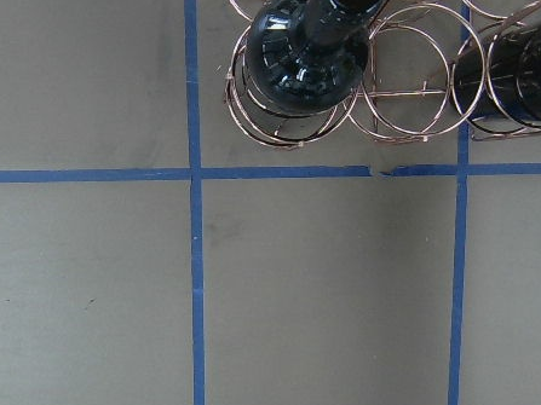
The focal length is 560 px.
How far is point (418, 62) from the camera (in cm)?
47.9
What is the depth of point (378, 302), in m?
0.506
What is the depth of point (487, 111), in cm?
42.7
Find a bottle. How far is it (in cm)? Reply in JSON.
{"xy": [308, 38], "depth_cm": 27.8}
